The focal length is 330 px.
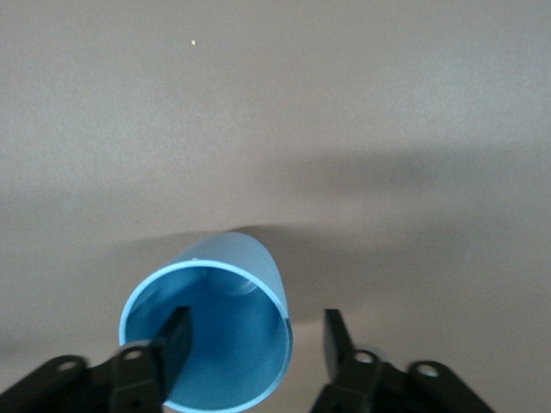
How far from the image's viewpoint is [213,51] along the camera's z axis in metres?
0.228

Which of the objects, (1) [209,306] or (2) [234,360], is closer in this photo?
(2) [234,360]

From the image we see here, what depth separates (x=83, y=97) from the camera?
0.230 m

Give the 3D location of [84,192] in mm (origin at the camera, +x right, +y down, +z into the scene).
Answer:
(-141, -13, 241)

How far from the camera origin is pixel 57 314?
25.6 centimetres

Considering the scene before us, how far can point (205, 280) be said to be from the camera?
0.252m

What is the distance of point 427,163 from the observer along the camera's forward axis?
0.803 ft

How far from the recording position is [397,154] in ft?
0.797

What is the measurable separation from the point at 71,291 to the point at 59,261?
24 mm

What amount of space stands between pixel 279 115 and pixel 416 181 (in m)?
0.112

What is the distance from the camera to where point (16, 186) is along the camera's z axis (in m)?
0.239

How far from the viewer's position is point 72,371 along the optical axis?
0.343ft

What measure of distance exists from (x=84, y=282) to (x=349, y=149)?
0.222 meters

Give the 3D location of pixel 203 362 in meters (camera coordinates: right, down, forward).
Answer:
(-0.042, 0.087, 0.189)

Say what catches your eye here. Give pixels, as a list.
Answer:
- cup [245, 257]

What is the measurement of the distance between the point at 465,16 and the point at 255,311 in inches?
9.88

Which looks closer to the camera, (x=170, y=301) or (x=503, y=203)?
(x=170, y=301)
